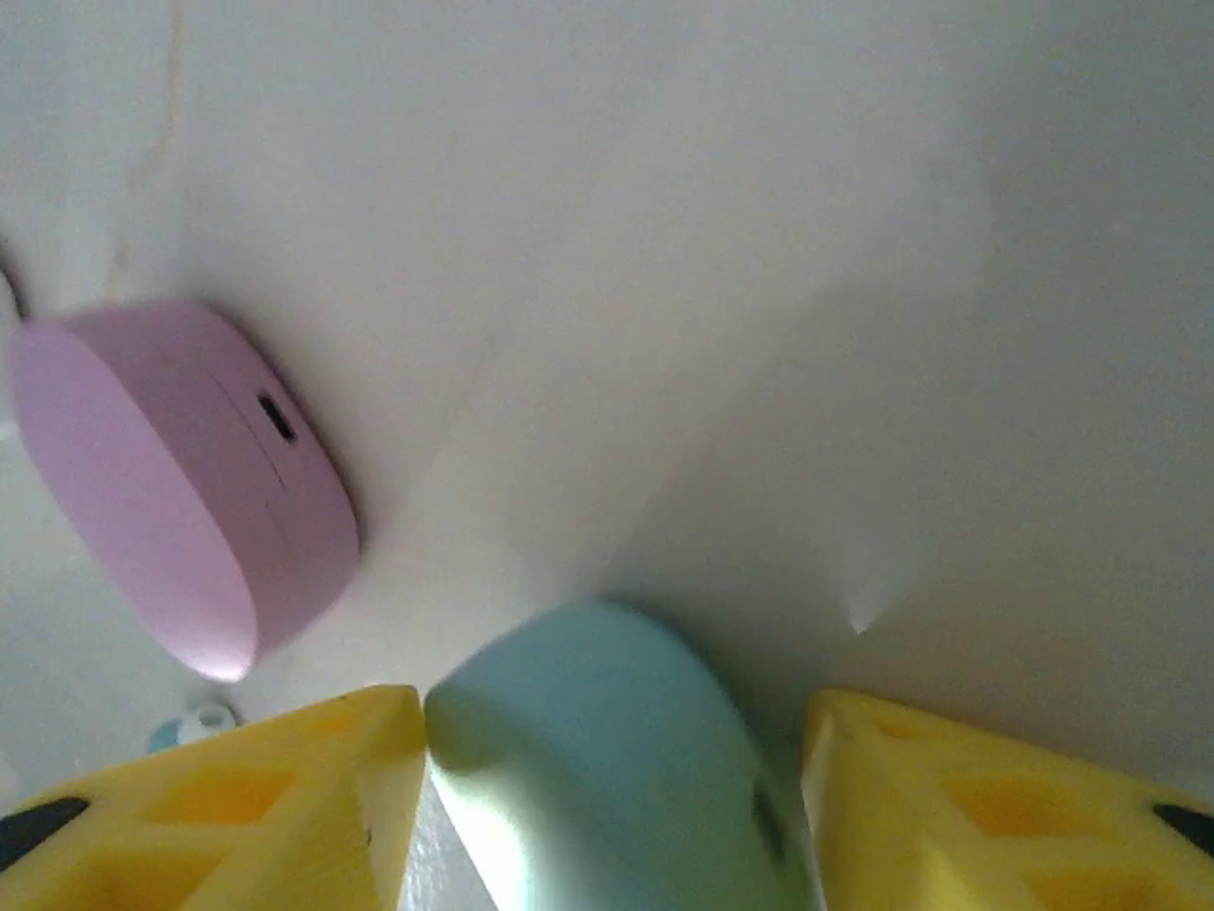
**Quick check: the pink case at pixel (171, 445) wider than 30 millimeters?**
Yes

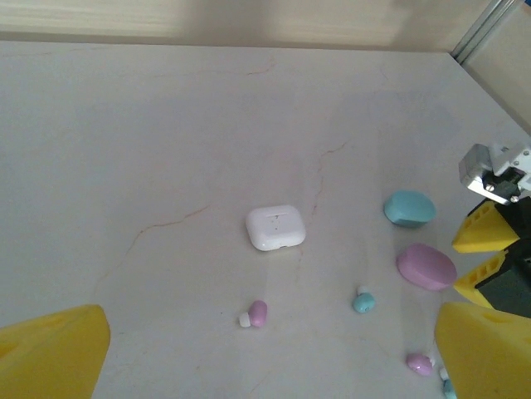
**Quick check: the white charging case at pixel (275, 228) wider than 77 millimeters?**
No

